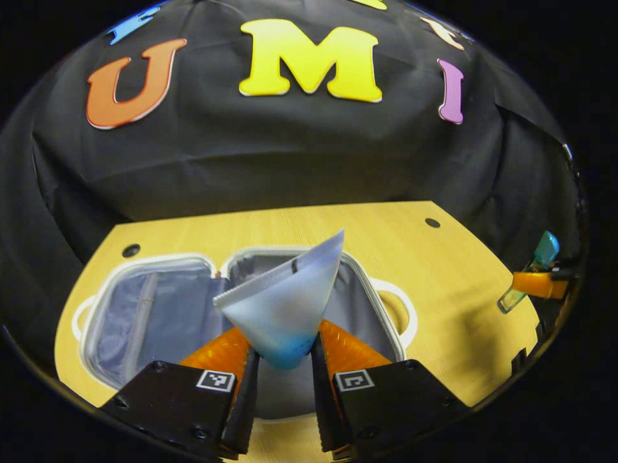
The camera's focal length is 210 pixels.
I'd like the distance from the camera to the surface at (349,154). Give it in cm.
Close to 46.1 cm.
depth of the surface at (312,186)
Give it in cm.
The camera is 49.9 cm from the surface at (312,186).
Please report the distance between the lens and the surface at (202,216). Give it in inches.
Depth: 18.4 in.
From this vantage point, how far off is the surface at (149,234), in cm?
Estimated at 39.3 cm.
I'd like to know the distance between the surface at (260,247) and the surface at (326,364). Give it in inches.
The distance is about 9.4 in.
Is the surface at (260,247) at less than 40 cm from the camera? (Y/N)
Y
